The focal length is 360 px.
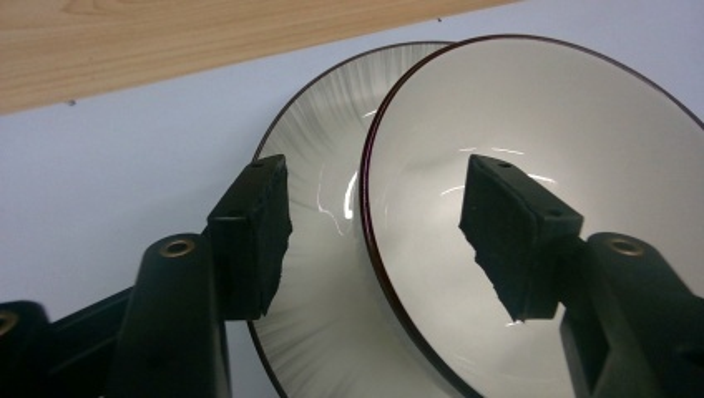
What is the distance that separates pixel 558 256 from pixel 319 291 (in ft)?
0.283

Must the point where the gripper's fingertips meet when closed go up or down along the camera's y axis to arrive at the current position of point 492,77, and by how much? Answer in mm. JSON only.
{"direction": "up", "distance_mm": 37}

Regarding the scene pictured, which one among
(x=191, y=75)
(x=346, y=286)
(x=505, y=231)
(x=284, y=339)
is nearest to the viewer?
(x=505, y=231)

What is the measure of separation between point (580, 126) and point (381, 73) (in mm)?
83

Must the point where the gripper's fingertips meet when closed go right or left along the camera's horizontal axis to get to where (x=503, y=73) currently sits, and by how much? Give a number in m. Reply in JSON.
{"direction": "right", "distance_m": 0.047}

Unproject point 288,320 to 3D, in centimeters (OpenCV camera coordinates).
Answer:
(-2.2, 4.2, 12.3)

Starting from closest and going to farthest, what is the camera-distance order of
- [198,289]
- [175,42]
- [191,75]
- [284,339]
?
[198,289]
[284,339]
[191,75]
[175,42]

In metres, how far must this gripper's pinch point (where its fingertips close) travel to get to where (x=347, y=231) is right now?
0.049

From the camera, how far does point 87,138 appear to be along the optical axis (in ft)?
0.516

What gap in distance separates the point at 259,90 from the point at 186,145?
0.148 ft

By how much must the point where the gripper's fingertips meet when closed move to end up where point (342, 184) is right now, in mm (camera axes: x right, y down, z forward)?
(-9, -2, 51)

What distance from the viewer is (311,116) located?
15.0 cm

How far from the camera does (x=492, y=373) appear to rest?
138mm

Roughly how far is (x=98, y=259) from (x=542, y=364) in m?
0.178

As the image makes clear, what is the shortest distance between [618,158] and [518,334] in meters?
0.077

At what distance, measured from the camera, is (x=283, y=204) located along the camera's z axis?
10.0cm

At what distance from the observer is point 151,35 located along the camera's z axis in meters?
0.206

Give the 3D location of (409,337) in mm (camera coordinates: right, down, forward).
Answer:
(12, 29, 76)

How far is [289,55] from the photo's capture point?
19.2 centimetres

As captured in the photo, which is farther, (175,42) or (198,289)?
(175,42)

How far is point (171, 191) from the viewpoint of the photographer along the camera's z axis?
15.3 centimetres

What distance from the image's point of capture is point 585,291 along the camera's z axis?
6.6cm

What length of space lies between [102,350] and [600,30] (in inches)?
12.14

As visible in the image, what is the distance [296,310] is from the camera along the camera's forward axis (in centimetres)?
12.7

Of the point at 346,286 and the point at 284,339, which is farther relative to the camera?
the point at 346,286

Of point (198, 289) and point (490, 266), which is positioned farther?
point (490, 266)

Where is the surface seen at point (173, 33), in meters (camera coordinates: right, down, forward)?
(-0.104, -0.096, 0.208)
